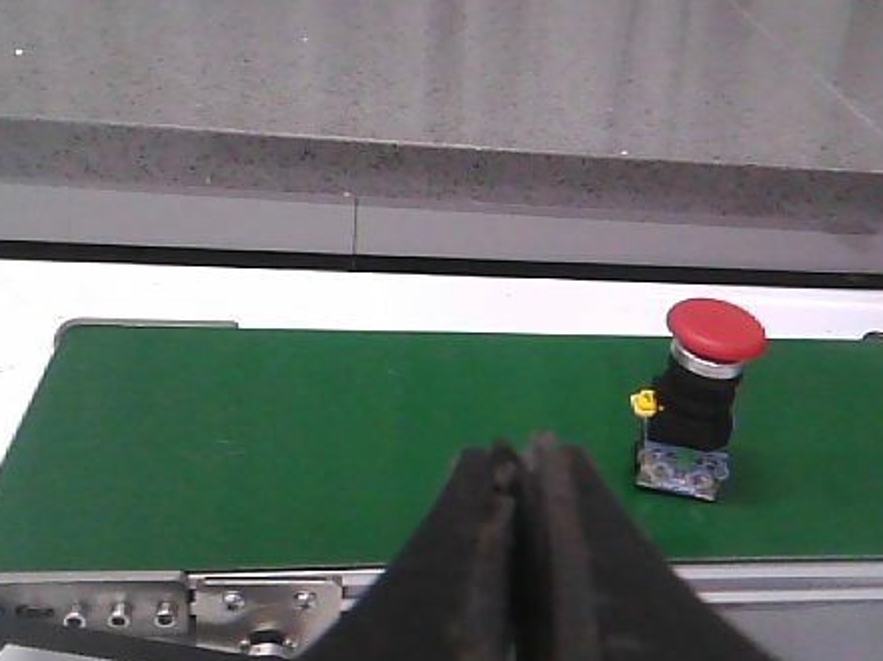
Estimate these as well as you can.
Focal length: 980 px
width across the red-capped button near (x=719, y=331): 3.6 cm.
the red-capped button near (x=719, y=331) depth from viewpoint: 37.5 cm.
